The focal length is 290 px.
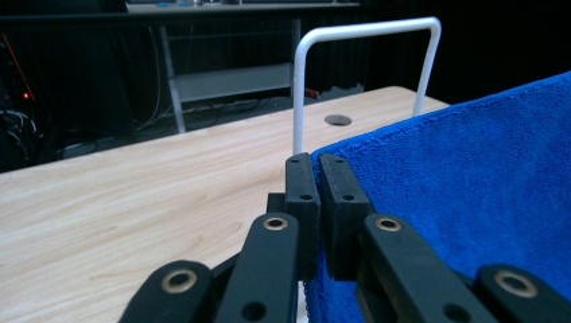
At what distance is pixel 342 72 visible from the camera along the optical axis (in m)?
2.563

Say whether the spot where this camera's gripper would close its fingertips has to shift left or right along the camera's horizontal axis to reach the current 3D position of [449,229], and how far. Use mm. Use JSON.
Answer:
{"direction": "right", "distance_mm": 80}

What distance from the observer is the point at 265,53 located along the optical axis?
2084mm

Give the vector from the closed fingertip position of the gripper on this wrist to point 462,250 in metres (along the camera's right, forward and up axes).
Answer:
(0.090, 0.050, -0.043)

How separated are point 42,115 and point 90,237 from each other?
5.588 feet

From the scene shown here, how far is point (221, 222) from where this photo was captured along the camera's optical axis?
316 millimetres

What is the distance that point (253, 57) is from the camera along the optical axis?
2058 millimetres

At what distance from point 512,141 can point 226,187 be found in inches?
11.32

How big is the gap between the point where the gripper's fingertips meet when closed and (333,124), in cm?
42.0

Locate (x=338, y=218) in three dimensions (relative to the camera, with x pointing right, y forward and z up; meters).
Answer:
(0.013, 0.074, -0.014)

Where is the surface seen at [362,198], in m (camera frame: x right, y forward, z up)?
(0.020, 0.075, -0.009)

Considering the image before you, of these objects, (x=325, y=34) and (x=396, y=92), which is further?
(x=396, y=92)

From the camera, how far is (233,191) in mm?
360

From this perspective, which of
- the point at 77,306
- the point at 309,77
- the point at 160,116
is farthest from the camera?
the point at 309,77

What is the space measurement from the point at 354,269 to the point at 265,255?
0.029 metres

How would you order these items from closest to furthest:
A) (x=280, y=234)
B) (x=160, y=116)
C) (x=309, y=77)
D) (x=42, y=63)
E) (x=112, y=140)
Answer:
(x=280, y=234) → (x=42, y=63) → (x=112, y=140) → (x=160, y=116) → (x=309, y=77)

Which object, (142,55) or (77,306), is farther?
(142,55)

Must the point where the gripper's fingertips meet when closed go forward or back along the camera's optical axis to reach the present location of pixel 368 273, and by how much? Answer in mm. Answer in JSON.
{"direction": "back", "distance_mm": 43}

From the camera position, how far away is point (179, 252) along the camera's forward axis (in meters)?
0.282

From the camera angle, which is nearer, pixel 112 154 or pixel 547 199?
pixel 547 199

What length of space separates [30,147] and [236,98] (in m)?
1.237

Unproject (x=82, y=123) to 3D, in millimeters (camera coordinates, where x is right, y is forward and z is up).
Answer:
(-1104, 1578, 211)

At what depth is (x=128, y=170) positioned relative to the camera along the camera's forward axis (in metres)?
0.394

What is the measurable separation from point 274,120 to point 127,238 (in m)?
0.314

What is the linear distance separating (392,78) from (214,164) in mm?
1336

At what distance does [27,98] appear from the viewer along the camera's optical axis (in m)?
1.495

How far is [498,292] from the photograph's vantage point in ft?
0.174
